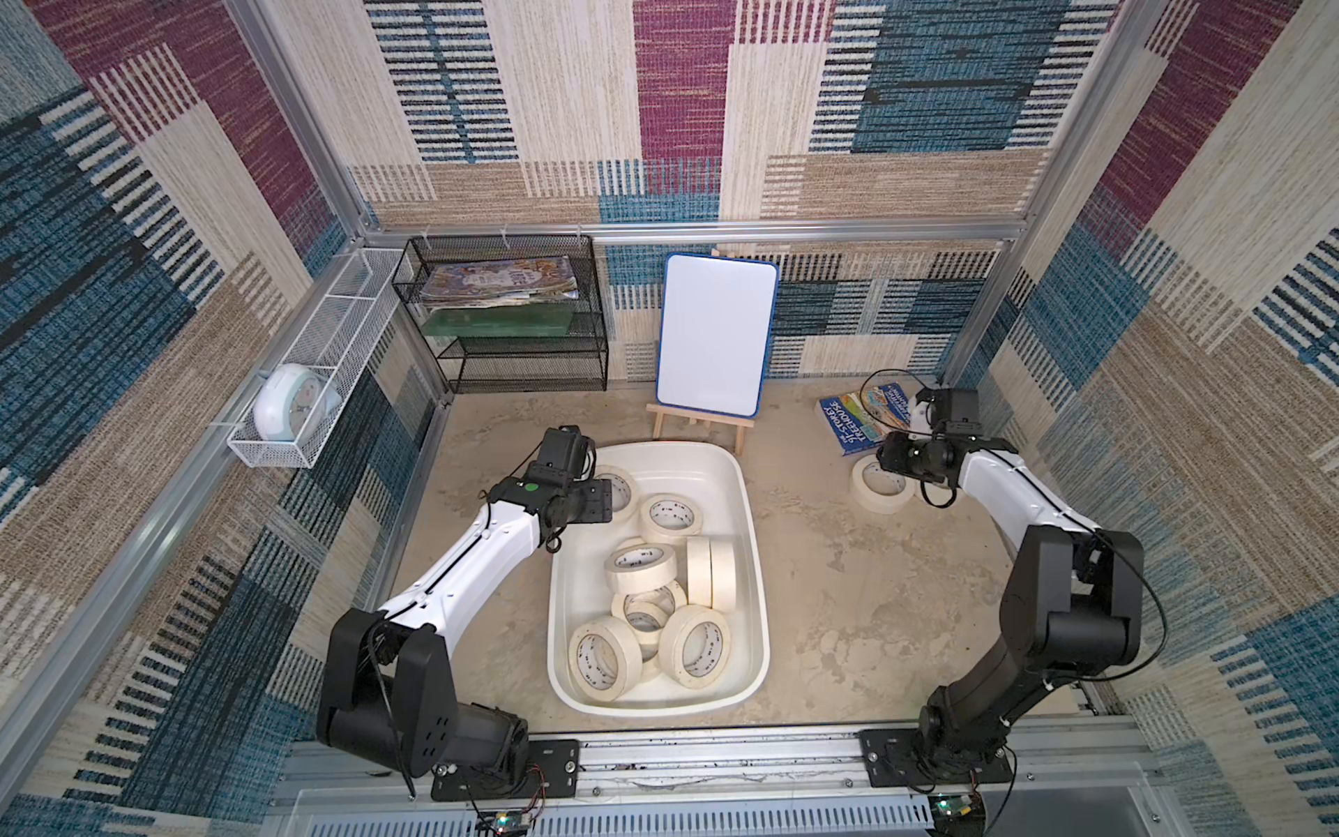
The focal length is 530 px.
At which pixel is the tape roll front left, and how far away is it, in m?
(602, 666), 0.832 m
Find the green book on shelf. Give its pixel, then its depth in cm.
(458, 319), 101.2 cm
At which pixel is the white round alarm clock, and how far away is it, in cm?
(291, 403), 63.4 cm
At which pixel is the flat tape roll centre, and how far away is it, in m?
(641, 567), 0.815 m
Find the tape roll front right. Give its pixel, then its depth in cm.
(694, 643), 84.8 cm
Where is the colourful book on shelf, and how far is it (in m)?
(457, 282), 0.857 m
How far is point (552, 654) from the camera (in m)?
0.768
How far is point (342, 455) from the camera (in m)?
0.900
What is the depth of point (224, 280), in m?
0.676
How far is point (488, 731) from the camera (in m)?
0.605
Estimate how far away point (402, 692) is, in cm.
42.0
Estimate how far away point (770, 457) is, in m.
1.112
